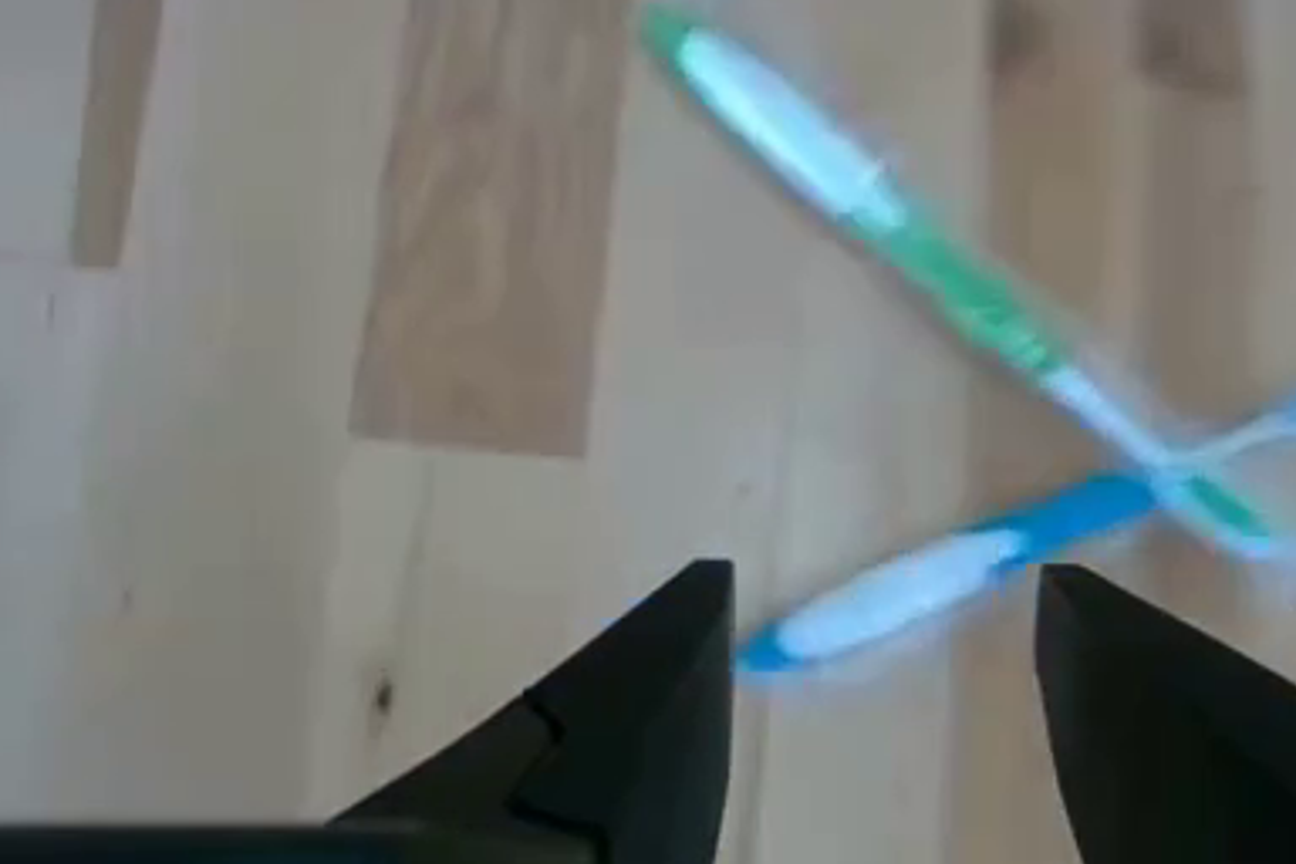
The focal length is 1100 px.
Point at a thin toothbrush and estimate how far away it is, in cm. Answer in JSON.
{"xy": [757, 106], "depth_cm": 24.1}
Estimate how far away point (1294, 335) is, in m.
0.290
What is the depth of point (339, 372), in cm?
21.3
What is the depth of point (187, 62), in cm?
21.1
